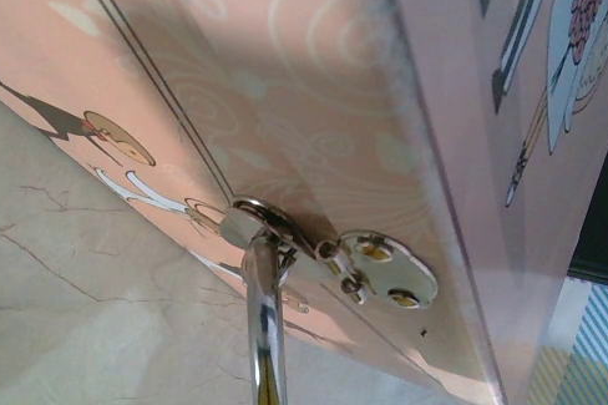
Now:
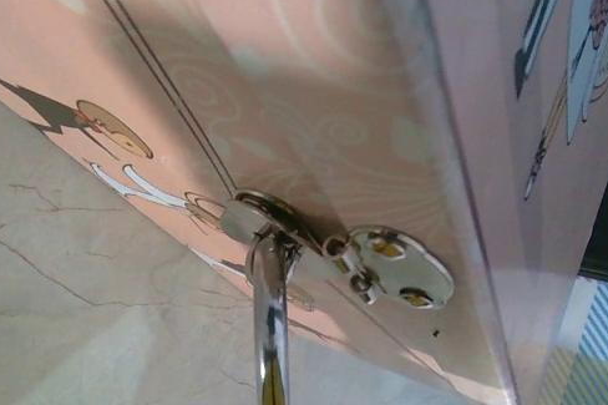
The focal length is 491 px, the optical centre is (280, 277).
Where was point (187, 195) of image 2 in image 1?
[187, 200]
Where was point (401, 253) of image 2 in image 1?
[388, 256]
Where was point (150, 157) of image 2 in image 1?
[152, 165]
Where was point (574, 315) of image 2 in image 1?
[568, 316]
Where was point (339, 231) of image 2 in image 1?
[331, 235]
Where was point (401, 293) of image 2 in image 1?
[390, 294]
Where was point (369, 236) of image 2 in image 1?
[358, 240]
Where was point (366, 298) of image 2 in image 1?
[357, 298]
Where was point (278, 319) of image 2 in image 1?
[271, 319]
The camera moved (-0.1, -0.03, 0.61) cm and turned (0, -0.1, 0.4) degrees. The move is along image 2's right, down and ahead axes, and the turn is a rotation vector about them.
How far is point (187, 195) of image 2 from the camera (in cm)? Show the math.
Match in image 1: (187, 200)
Lens distortion: small
With the camera's turn undone = (187, 200) rotated by (0, 0.1, -0.4) degrees = (187, 201)
Shift in y = 201 - 195 = 6 px, too small to triangulate
Depth by eye ≈ 9.5 cm
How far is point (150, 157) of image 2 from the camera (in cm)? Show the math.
Match in image 1: (152, 165)
Lens distortion: small
With the camera's turn undone = (152, 165) rotated by (0, 0.1, -0.4) degrees = (152, 166)
Shift in y = 166 - 157 = 9 px, too small to triangulate
Depth by eye ≈ 8.5 cm
